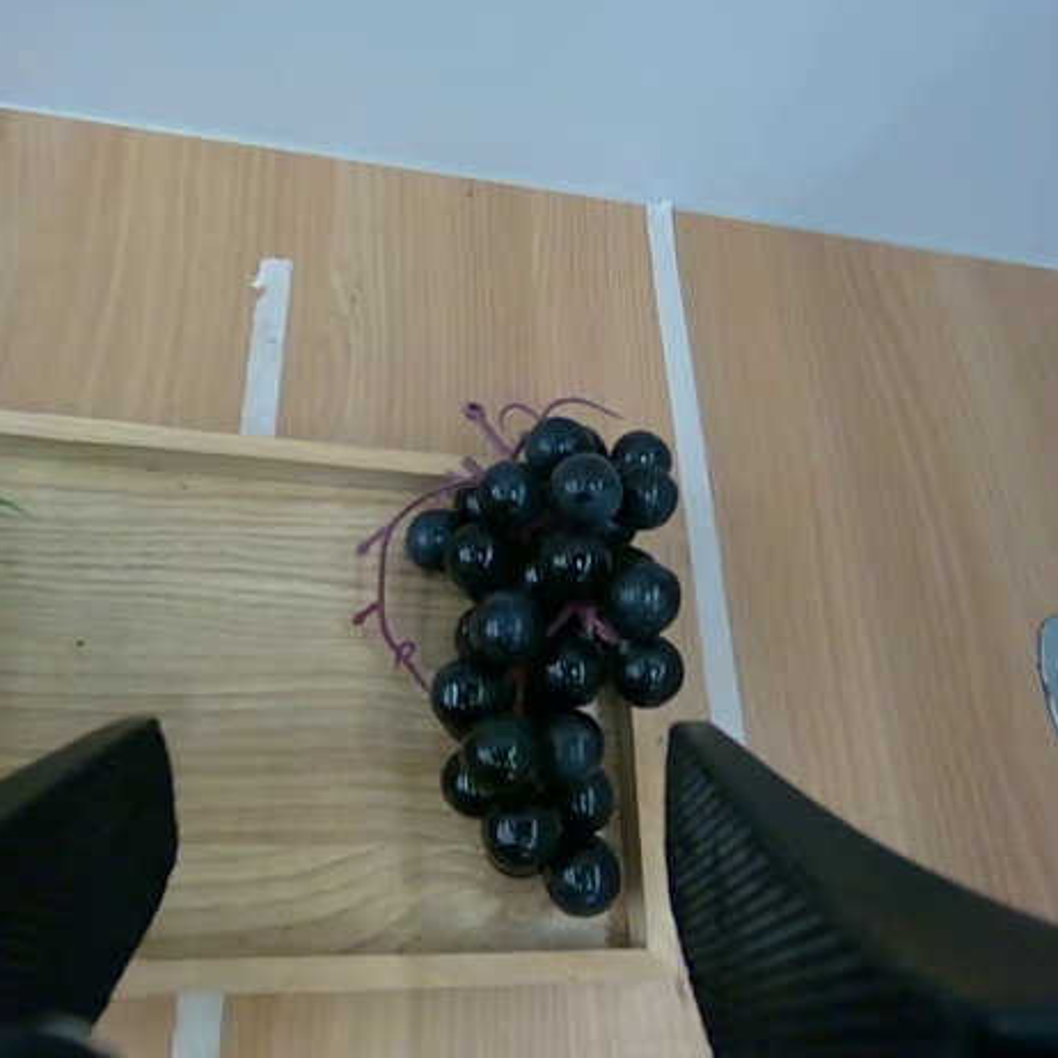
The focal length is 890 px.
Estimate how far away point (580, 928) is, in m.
0.26
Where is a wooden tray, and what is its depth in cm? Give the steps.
Position in the image: (179, 578)
Edge pixels: (291, 443), (291, 990)
Span in the image = 990 − 443 = 547 px
Real span ≈ 15.7 cm
Distance = focal length × real span / span in the image = 890 × 15.7 / 547 = 25.5 cm
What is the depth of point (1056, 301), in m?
0.44
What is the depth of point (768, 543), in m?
0.34
